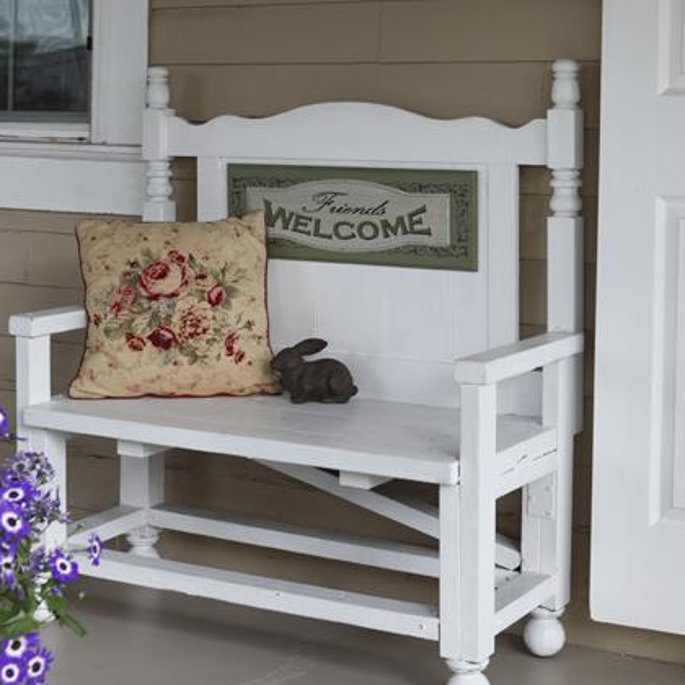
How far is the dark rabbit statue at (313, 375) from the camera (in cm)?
343.4
